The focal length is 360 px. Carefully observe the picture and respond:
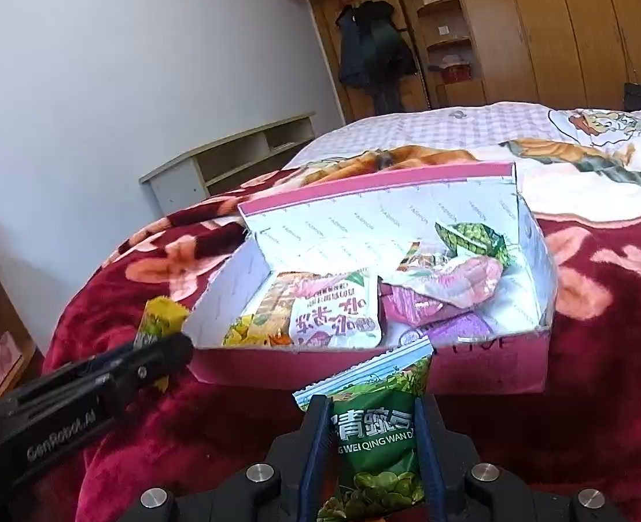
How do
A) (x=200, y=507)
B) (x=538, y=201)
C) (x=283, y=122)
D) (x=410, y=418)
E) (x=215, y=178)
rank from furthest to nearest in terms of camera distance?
(x=283, y=122), (x=215, y=178), (x=538, y=201), (x=410, y=418), (x=200, y=507)

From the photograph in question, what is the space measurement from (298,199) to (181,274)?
25.0 cm

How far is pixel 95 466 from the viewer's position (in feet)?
0.78

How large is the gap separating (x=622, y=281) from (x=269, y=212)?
1.058ft

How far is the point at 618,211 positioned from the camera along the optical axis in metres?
0.32

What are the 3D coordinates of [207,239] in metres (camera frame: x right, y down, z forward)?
(-0.174, -0.036, 0.530)

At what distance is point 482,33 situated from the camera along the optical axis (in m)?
2.11

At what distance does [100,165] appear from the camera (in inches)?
54.66

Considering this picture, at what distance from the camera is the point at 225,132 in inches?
82.37

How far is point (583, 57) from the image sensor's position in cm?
180.3

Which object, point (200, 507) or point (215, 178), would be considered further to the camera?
point (215, 178)

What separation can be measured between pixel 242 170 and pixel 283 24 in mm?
1881

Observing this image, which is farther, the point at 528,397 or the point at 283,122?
the point at 283,122

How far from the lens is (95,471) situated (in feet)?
0.76

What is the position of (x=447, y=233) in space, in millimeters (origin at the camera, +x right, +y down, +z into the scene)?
(98, -23, 267)

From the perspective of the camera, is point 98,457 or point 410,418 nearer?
point 410,418

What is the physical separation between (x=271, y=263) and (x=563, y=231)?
1.027ft

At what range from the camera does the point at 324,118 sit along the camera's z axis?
317.8 centimetres

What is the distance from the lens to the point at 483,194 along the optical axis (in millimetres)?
274

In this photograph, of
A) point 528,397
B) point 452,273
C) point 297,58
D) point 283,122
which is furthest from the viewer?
point 297,58

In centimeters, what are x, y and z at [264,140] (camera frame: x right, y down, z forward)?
(-32.0, -65.9, 186.1)

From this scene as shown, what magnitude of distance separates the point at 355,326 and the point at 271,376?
69mm

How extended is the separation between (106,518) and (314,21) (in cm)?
394.1
